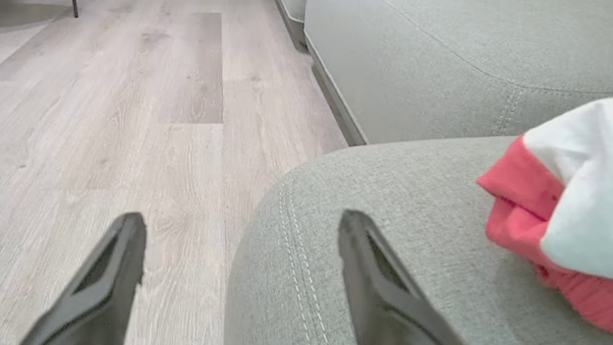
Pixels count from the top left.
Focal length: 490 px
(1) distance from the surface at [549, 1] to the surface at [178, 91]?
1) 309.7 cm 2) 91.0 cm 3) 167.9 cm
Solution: 2
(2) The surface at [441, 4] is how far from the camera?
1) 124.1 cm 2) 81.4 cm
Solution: 2
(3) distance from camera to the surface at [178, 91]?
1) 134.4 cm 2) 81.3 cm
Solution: 1
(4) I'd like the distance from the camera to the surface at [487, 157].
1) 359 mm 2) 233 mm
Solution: 1
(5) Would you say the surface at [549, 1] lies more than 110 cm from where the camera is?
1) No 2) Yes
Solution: 1
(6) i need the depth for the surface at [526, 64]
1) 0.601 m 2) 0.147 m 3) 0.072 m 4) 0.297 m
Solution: 1
